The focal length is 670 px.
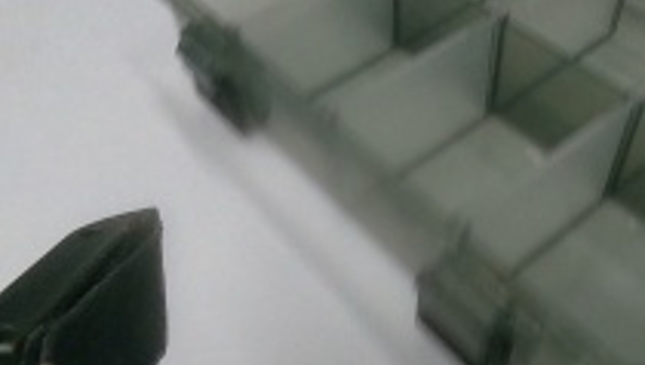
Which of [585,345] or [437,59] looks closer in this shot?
[585,345]

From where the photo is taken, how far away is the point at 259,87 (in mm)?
202

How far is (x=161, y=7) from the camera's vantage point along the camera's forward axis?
0.29 m

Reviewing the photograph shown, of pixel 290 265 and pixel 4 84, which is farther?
pixel 4 84

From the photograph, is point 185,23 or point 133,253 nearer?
point 133,253

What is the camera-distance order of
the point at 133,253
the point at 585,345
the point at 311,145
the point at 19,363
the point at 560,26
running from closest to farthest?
1. the point at 19,363
2. the point at 133,253
3. the point at 585,345
4. the point at 311,145
5. the point at 560,26

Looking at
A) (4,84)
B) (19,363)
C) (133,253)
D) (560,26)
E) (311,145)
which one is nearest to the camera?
(19,363)

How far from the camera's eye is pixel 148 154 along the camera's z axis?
23.1cm

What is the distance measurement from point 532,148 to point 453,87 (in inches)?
1.38

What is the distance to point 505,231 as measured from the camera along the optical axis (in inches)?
6.48

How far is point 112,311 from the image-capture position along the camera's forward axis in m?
0.08

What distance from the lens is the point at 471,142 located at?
0.709ft

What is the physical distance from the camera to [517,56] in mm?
199

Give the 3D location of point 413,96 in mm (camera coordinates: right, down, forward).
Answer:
(26, -25, 192)

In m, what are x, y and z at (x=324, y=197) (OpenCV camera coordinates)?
(0.001, 0.005, 0.210)

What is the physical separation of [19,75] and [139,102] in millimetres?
56

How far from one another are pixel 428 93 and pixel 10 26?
0.19 metres

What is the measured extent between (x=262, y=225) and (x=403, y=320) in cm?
5.4

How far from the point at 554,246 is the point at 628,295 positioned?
2.4cm

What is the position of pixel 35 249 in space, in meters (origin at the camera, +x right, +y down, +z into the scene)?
(-0.088, 0.021, 0.209)

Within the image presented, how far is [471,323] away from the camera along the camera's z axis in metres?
0.15

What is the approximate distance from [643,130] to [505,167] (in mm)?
47

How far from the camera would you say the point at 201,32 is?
214 millimetres
